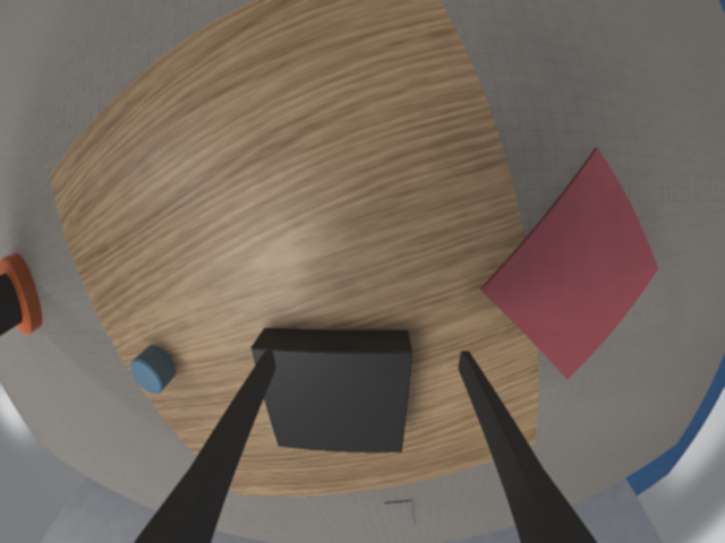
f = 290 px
- the cylinder at (153, 369) or the hex key at (410, 508) farther away: The hex key
- measured depth of pixel (437, 85): 0.110 m
- sensor-to-pixel (632, 441) distance: 0.193 m
